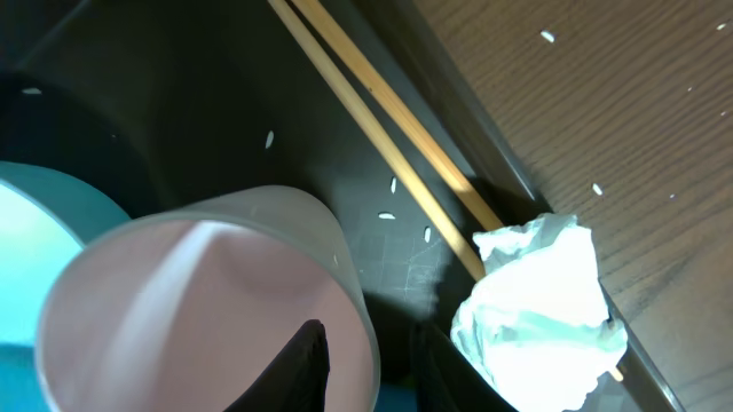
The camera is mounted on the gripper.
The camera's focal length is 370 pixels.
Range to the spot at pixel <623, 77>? In camera coordinates, the spot at pixel <623, 77> has a depth of 15.7 centimetres.
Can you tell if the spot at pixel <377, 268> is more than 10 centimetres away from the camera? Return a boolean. true
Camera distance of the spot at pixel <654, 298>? The spot at pixel <654, 298> is at a depth of 18.4 centimetres.
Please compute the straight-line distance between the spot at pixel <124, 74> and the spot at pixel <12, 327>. The 3D distance between the spot at pixel <124, 74> and the spot at pixel <12, 327> comes to 12.7 centimetres.
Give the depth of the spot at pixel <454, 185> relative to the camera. Relative to the camera, the spot at pixel <454, 185> sits at a depth of 15.8 centimetres.
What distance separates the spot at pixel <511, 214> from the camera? From the lens, the spot at pixel <511, 214> is about 16.0 centimetres away.
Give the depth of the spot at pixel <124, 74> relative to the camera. Measured from the camera, the spot at pixel <124, 74> is 14.5 centimetres away.
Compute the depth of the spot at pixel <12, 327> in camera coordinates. The depth at the spot at pixel <12, 327> is 16.6 centimetres.
